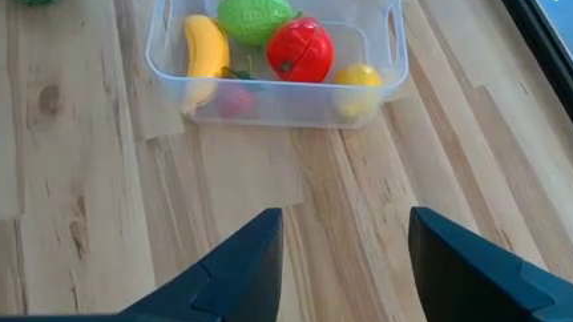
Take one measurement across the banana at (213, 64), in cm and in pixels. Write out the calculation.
Physical span ≈ 3.5 cm
Endpoints: (188, 63), (228, 65)
Span in the image = √((228 − 188)² + (65 − 63)²) = 40 px
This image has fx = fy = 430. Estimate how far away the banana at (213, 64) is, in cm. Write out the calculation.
Depth = focal length × physical span ÷ span in the image = 430 × 3.5 ÷ 40 = 37.6 cm
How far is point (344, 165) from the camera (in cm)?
38.1
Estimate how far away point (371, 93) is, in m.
0.335
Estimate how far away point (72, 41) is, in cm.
40.7
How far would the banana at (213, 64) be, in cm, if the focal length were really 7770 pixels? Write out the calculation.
Depth = focal length × physical span ÷ span in the image = 7770 × 3.5 ÷ 40 = 679.9 cm
